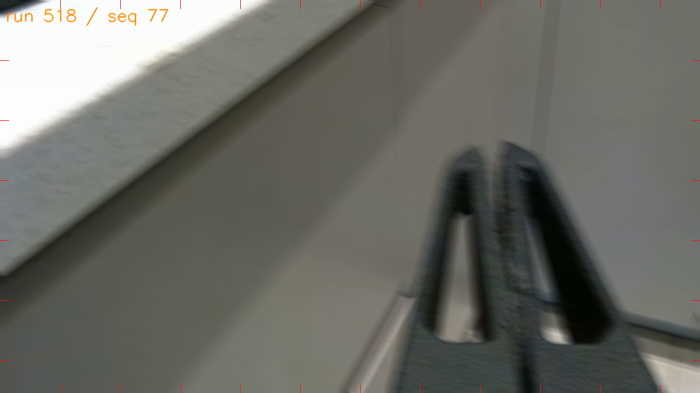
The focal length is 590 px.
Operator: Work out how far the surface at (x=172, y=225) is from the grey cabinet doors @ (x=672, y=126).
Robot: 0.725m.
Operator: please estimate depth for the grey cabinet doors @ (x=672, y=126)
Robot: 0.782m.
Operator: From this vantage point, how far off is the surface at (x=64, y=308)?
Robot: 0.265m.
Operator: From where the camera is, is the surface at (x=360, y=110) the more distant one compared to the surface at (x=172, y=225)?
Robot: Yep.
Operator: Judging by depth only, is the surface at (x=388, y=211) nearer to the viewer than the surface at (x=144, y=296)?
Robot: Nope.
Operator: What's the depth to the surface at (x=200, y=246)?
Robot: 0.339m.
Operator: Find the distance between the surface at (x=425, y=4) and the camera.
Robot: 0.539m.
